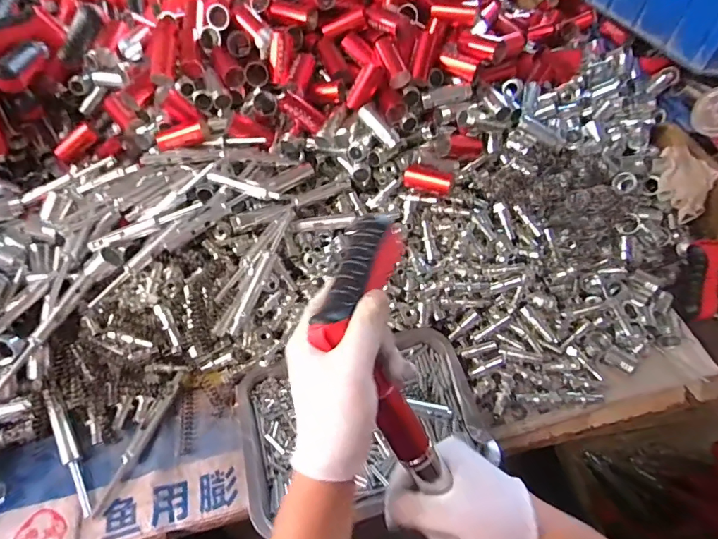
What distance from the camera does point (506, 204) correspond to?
592mm

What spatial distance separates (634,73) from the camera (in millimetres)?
754

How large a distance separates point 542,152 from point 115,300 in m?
0.591

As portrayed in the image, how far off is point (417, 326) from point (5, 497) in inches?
18.29

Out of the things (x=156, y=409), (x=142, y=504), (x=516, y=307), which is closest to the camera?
(x=142, y=504)

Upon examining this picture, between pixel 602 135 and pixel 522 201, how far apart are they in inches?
7.97

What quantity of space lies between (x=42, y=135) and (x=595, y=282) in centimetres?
82.8

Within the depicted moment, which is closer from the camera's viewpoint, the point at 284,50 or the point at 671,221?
the point at 284,50

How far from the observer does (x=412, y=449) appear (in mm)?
338

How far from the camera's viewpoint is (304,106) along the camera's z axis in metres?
0.581

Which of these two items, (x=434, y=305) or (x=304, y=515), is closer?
(x=304, y=515)

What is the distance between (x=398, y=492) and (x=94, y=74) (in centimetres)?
68.6

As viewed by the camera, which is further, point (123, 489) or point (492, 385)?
point (492, 385)

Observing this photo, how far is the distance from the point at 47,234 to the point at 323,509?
1.506 feet

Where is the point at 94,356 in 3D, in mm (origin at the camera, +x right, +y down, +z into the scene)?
(-301, 99, 506)

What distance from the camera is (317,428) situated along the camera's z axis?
28.9 cm

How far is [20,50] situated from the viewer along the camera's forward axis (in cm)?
64.4

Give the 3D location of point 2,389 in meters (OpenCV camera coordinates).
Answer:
(-0.383, 0.129, 0.477)

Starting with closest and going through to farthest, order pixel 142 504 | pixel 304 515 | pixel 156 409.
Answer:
pixel 304 515, pixel 142 504, pixel 156 409

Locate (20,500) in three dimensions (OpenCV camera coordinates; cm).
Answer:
(-33.7, 23.0, 44.1)

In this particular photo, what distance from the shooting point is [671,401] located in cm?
54.4

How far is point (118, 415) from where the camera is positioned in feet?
1.602

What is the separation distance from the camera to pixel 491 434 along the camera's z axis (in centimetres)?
49.6
